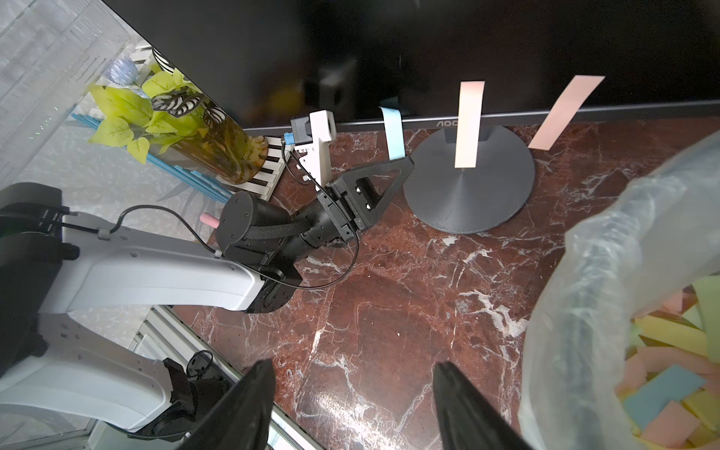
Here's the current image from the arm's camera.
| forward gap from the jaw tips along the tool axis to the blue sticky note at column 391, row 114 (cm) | 23.8 |
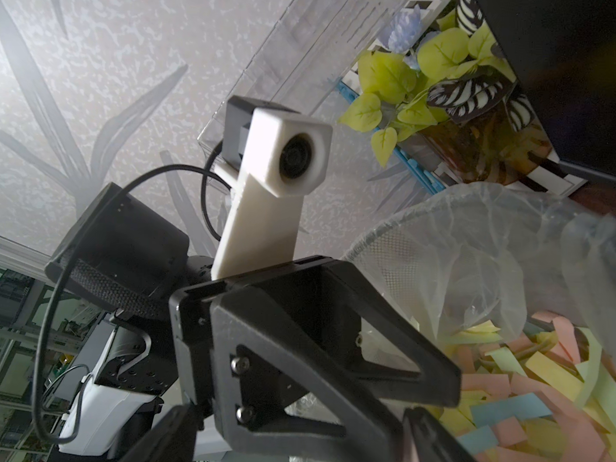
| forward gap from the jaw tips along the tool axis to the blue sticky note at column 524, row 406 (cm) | 13.1 |
